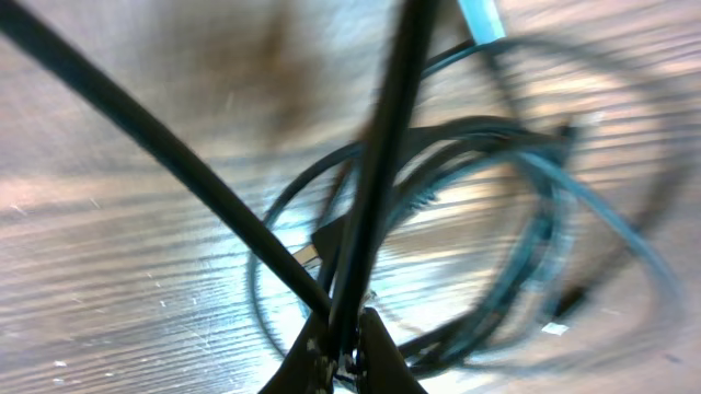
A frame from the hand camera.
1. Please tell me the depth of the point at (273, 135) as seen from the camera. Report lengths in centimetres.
Close to 13.3 cm.
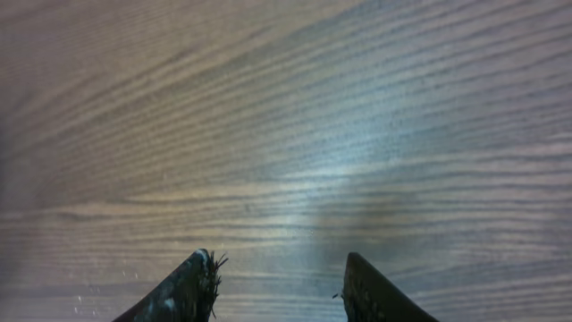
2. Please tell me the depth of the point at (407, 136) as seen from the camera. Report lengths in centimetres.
Close to 19.9 cm.
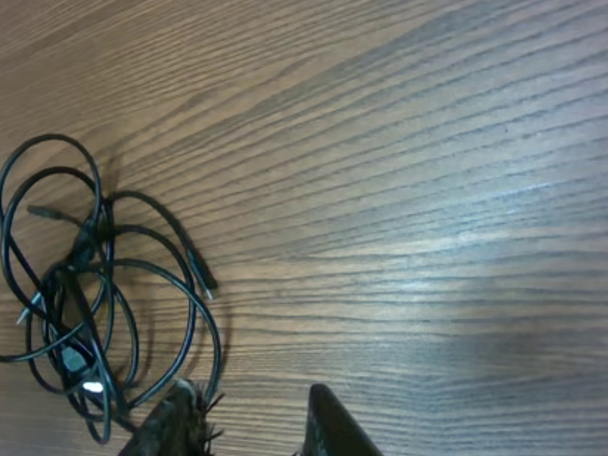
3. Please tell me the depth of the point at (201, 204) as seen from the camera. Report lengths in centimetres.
Close to 31.9 cm.
